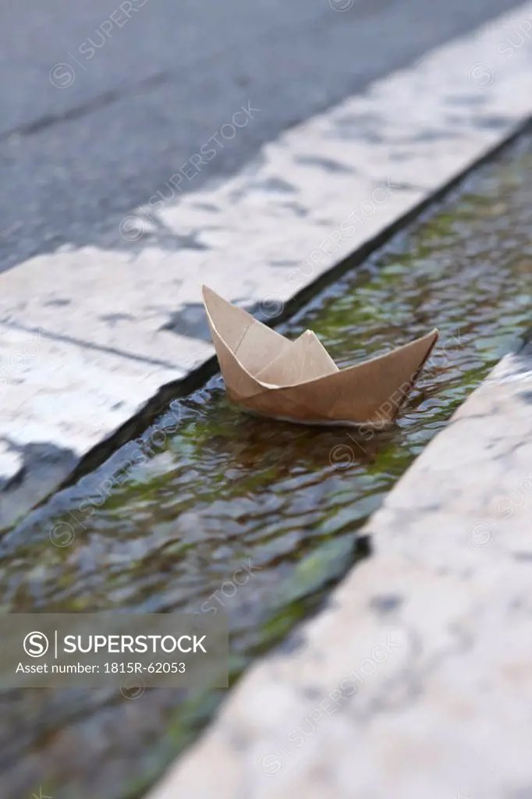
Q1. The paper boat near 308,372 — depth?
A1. approximately 1.27 m

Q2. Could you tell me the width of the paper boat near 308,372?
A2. approximately 0.07 m

